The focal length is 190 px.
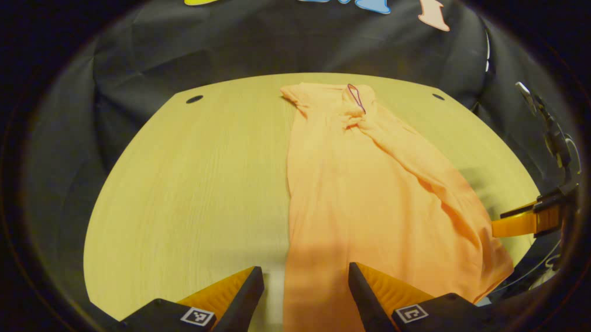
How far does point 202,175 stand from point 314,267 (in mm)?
208

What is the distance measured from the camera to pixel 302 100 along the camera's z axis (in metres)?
0.40

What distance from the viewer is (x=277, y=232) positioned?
7.29 inches

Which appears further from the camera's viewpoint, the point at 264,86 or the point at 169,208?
the point at 264,86

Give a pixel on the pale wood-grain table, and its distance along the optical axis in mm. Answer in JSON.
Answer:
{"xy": [181, 188], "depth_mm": 233}

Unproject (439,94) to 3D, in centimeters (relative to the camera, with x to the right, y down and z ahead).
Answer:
(63.7, -40.0, 60.3)

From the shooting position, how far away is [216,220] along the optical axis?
0.20 meters

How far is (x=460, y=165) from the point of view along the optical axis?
26.4cm

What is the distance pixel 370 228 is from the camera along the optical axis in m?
0.18

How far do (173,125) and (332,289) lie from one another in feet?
1.60

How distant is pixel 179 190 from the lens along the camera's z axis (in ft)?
0.75

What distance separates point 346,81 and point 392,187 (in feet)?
1.68

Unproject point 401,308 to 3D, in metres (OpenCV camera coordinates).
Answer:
(0.052, 0.077, 0.054)

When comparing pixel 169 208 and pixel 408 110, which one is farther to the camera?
pixel 408 110

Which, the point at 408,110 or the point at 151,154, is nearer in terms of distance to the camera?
the point at 151,154

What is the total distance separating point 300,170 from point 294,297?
0.17 m

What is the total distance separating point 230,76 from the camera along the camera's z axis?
0.61 m

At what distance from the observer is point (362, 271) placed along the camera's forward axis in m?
0.12
